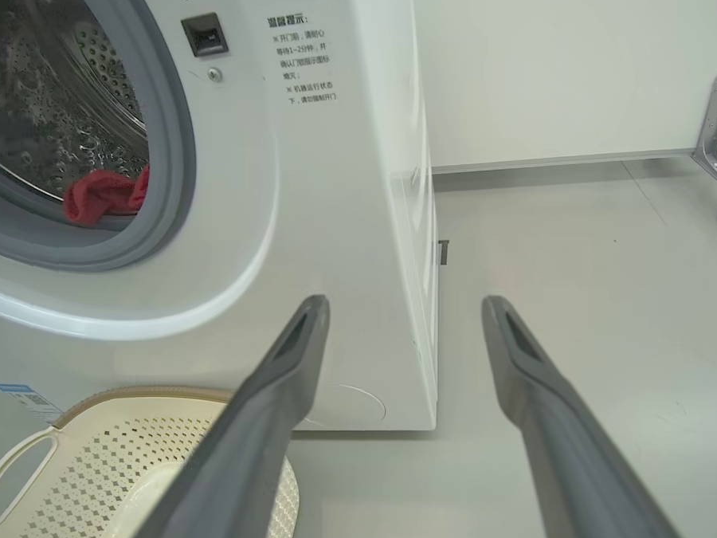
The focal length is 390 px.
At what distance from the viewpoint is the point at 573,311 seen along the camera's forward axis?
591mm

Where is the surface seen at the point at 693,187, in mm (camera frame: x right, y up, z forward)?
(703, 174, 769)

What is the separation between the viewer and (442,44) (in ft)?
2.402

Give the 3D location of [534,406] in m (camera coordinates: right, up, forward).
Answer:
(0.035, -0.028, 0.074)

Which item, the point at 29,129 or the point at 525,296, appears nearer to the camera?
the point at 29,129

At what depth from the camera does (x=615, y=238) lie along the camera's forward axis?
70.3 centimetres

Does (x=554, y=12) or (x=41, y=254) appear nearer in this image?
(x=41, y=254)

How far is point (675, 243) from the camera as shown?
65.5 cm

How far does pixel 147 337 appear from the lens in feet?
1.312

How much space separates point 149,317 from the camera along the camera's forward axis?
40.3 cm

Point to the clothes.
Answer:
(103,196)

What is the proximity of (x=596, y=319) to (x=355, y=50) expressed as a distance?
0.538 m

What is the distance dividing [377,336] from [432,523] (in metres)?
0.228

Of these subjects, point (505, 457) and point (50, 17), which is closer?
point (505, 457)

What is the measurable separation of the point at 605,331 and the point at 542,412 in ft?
1.912

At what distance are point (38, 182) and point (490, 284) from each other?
25.04 inches

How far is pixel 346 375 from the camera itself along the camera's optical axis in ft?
1.328

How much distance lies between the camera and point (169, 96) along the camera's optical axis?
0.876 ft

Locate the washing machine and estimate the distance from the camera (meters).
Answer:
(327, 223), 0.291 meters
